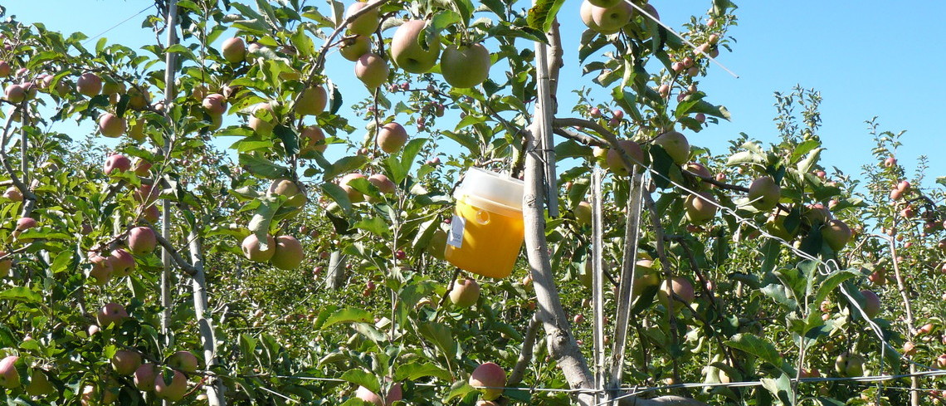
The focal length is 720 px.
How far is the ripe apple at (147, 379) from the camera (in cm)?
244.1
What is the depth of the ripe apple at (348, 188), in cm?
225.4
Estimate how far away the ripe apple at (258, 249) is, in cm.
207.8
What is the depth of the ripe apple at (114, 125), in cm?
313.7
